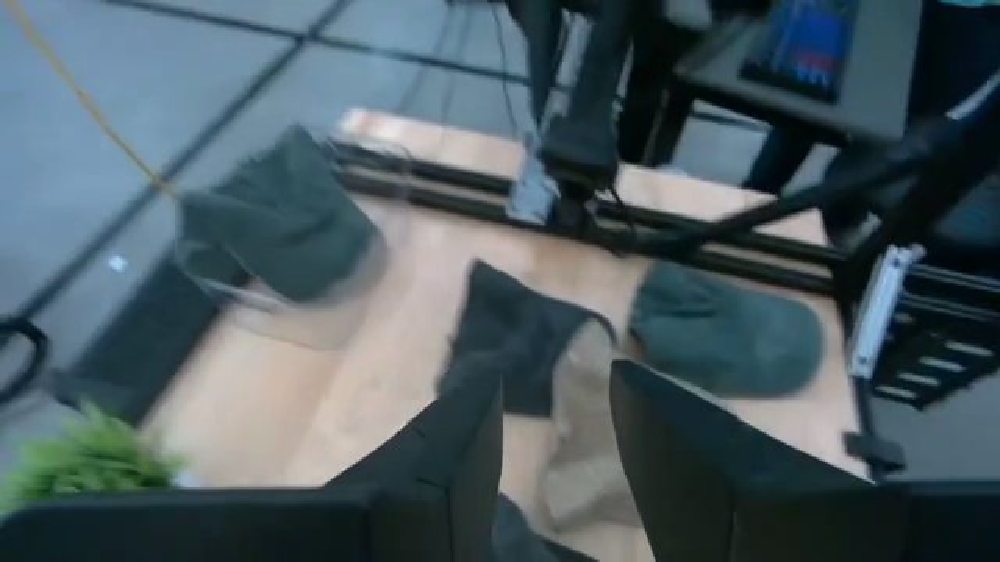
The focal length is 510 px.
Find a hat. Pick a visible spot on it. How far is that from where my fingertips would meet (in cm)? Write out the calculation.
Where the fingertips would meet: at (550, 374), depth ~ 11.0 cm
Hat: at (730, 336), depth ~ 54.8 cm
Ahead = object depth - fingertip depth = 54.8 - 11.0 = 43.8 cm
Right of the fingertips ~ 23.6 cm
Down from the fingertips ~ 3.5 cm
Total distance = sqrt(ahead**2 + right**2 + down**2) = sqrt(43.8**2 + 23.6**2 + 3.5**2) = 49.9 cm
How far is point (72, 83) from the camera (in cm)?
216.3
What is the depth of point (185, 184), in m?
1.854
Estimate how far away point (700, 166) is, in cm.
212.6
